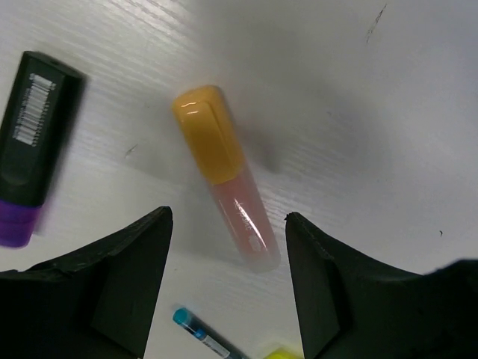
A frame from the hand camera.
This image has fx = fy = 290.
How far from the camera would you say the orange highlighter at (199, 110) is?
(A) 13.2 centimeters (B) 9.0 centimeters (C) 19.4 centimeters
A
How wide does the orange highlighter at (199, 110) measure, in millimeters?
24 millimeters.
